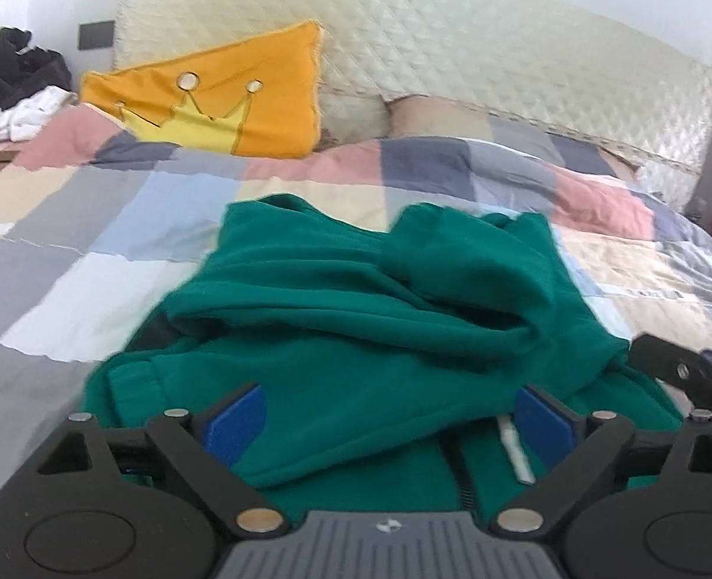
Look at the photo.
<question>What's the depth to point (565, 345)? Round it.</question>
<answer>About 39 cm</answer>
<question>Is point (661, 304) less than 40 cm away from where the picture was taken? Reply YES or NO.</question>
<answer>NO</answer>
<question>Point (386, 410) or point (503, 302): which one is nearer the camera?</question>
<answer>Point (386, 410)</answer>
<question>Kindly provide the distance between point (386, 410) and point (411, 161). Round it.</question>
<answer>About 61 cm</answer>
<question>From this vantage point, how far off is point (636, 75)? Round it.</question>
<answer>About 96 cm</answer>
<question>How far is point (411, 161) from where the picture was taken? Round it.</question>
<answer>About 79 cm</answer>
